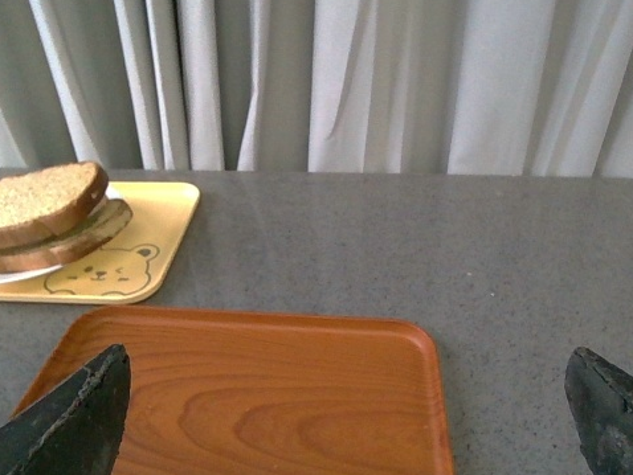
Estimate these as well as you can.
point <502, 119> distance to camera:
641 mm.
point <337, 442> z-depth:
361 mm.
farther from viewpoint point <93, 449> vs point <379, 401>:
Point <379, 401>.
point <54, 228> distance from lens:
492 mm.
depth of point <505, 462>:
352 mm.
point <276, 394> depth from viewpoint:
395 mm.
